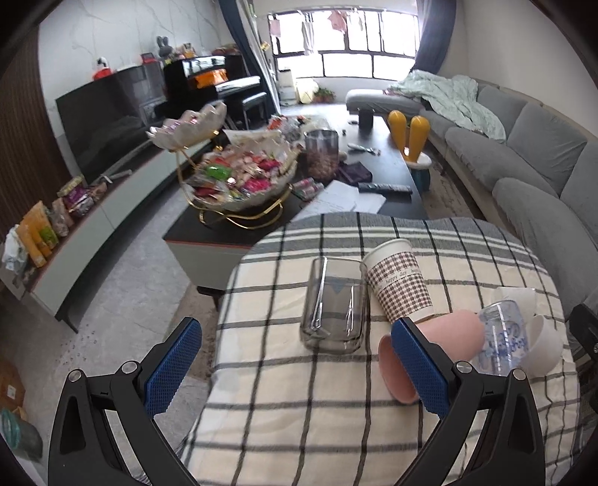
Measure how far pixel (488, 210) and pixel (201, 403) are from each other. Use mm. The segment joining pixel (488, 210) and pixel (201, 403) has a length of 1458 millimeters.
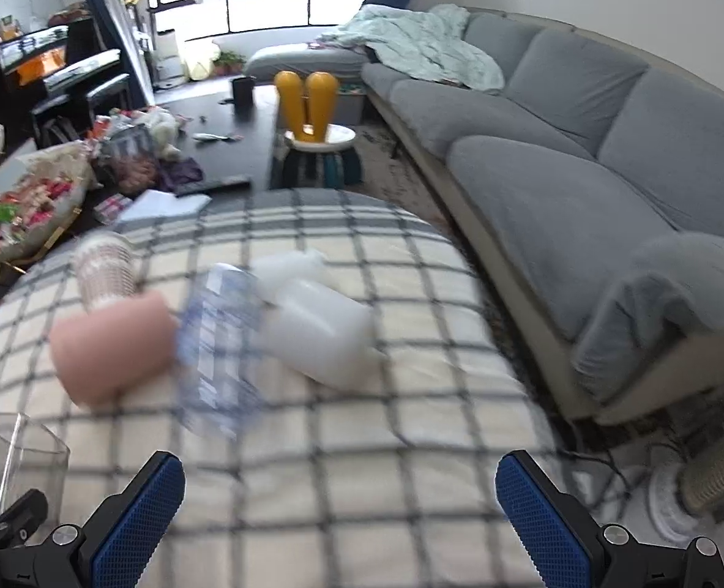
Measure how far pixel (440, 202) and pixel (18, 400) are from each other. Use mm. The segment joining pixel (440, 202) and pixel (18, 400) has a length of 1480 millimeters.
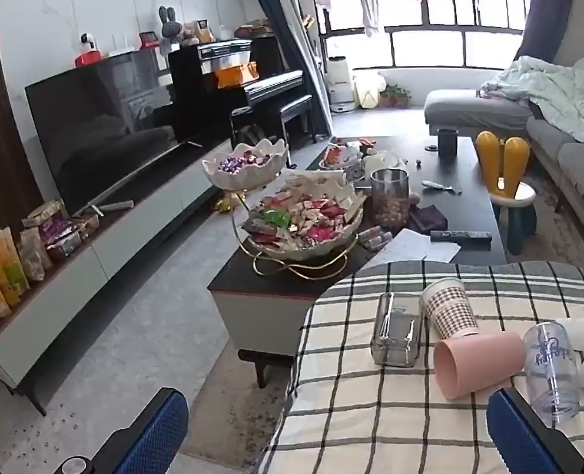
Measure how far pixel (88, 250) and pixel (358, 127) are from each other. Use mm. The segment joining pixel (88, 250) and pixel (358, 127) has a length of 3030 millimeters.
